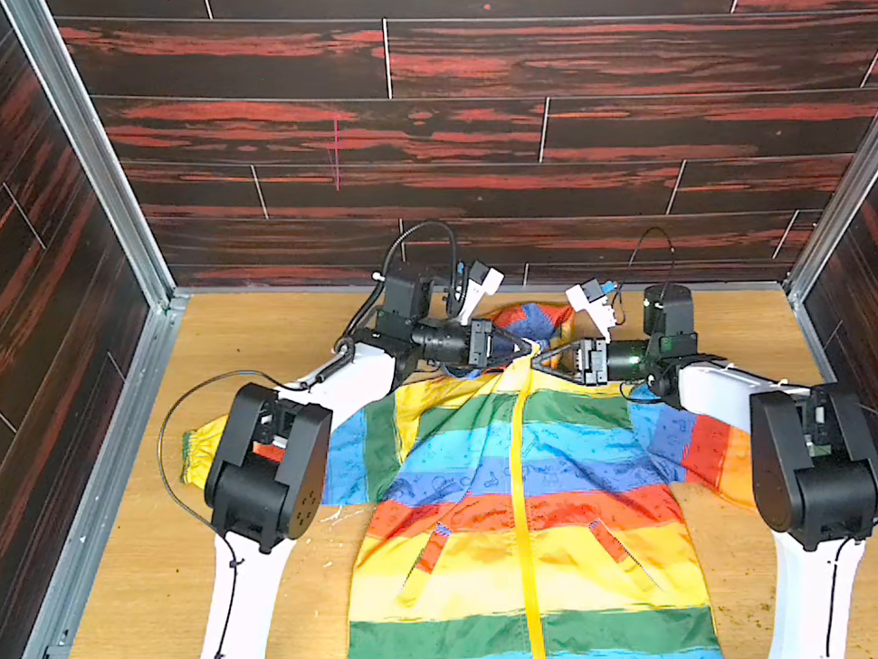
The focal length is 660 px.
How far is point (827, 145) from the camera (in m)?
1.03
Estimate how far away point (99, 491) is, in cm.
102.2
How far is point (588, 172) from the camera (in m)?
1.05
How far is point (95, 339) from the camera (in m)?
1.05
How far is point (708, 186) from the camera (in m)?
1.07
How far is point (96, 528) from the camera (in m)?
0.96
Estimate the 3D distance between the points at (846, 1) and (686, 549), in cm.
74.2
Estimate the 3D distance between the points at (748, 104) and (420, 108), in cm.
48.5
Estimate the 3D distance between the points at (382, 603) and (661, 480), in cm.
43.1
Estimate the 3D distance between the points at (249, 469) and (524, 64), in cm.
65.1
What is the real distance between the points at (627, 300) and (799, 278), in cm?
51.3
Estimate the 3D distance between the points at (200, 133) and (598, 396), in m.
0.72
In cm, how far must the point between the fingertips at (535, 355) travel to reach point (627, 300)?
14.5
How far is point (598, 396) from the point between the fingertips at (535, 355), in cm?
16.4
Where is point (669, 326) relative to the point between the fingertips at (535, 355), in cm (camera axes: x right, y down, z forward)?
16.1, -3.7, -7.2
